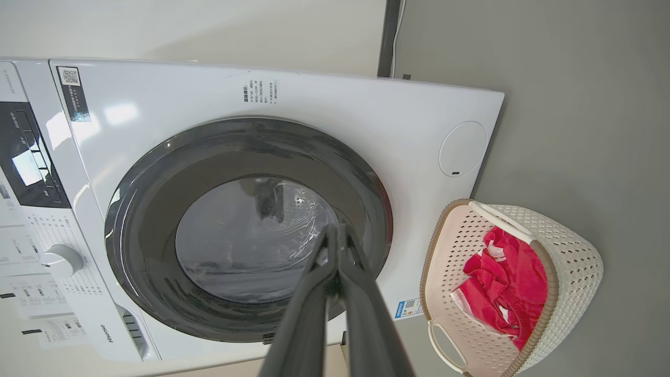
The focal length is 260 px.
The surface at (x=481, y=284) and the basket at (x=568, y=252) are 221 millimetres apart.
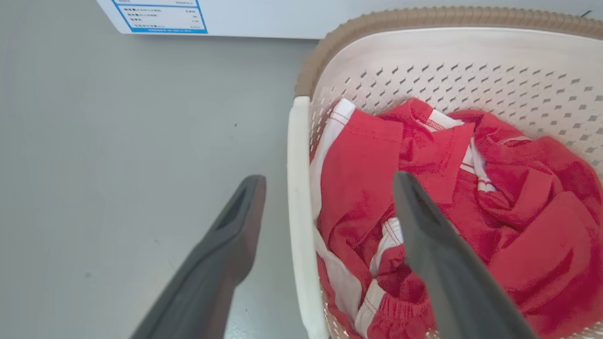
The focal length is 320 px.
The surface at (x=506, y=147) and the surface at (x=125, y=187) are 332 millimetres apart.
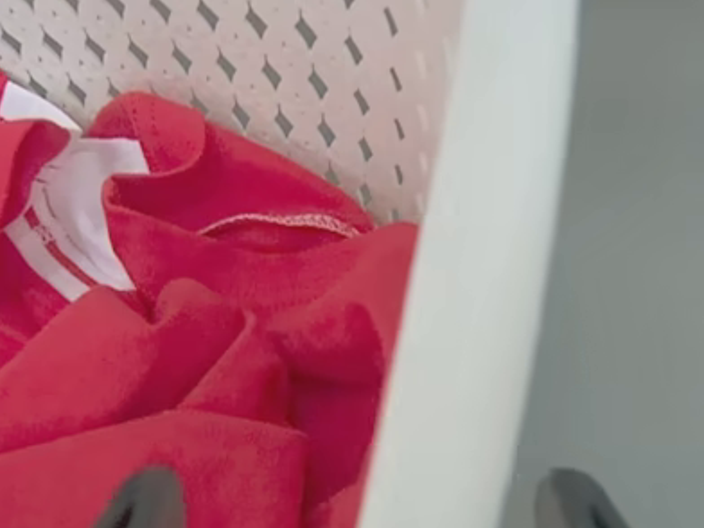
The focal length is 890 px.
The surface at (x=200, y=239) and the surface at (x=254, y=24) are 46 millimetres apart.
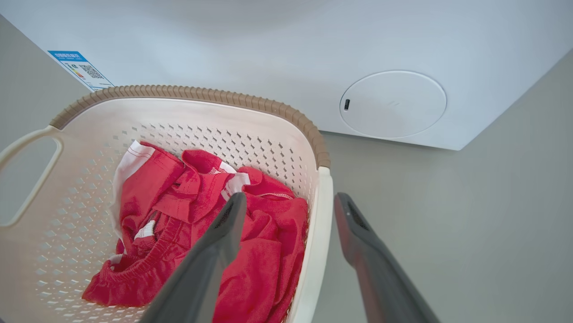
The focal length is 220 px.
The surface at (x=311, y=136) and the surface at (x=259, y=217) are 110 millimetres apart.
